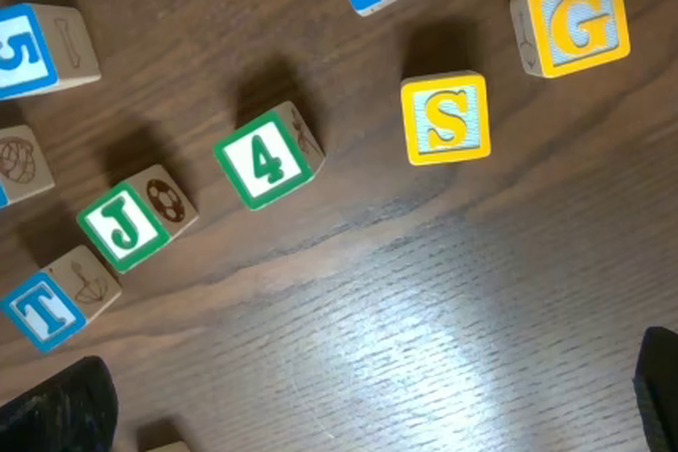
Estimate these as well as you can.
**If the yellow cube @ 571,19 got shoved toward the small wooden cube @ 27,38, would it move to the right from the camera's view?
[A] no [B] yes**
A

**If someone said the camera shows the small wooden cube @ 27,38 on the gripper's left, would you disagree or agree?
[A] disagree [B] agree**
B

